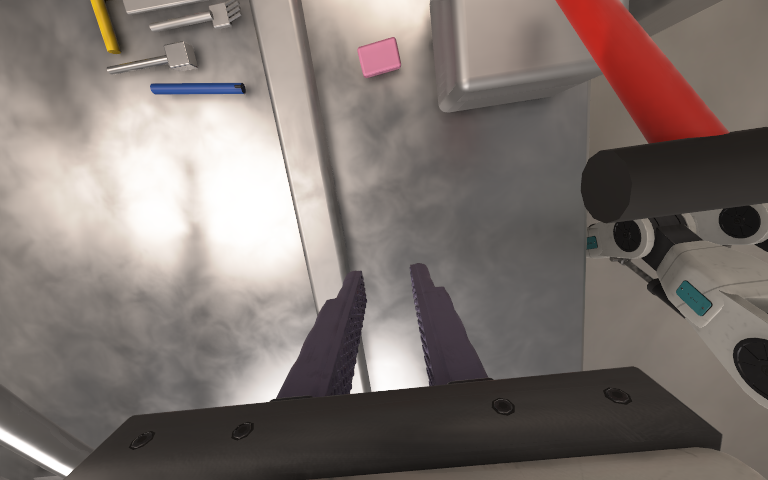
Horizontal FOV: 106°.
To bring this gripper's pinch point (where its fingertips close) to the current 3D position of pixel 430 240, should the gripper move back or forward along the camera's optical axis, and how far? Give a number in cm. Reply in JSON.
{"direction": "forward", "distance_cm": 24.4}

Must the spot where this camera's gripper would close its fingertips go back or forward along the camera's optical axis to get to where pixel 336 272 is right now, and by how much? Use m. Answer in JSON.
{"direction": "forward", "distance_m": 0.229}

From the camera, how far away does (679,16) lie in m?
0.53

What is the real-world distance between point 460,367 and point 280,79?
1.324 feet

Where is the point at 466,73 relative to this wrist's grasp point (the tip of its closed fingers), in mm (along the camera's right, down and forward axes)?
(75, -188, 70)

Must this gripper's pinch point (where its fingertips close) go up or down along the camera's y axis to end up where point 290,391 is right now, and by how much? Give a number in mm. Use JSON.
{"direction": "down", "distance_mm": 18}

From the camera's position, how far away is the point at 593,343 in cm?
126.2

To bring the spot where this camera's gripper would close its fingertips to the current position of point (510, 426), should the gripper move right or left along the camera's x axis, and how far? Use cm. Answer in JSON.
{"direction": "right", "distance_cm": 2.3}

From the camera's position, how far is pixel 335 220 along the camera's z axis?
42.0 centimetres

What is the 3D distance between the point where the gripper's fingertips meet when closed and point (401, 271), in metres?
0.26

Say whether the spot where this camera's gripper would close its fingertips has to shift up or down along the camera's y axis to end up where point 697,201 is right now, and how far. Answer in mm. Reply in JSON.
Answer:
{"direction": "up", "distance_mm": 48}

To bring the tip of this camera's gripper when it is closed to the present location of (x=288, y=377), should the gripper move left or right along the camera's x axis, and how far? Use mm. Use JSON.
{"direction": "left", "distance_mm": 35}

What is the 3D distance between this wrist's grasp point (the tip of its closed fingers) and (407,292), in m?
0.27

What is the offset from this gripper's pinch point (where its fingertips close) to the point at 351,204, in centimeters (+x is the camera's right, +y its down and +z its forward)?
(-5.2, -8.4, 23.4)

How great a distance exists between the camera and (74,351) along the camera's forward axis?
1.696 ft

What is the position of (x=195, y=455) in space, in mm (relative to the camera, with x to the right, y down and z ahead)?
(-40, 46, 62)

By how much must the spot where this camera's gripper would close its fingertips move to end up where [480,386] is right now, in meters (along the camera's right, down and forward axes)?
(0.020, 0.005, -0.136)

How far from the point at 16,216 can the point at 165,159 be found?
0.881 ft

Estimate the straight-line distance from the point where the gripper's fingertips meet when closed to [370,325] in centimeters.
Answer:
30.5

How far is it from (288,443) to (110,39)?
1.830 ft
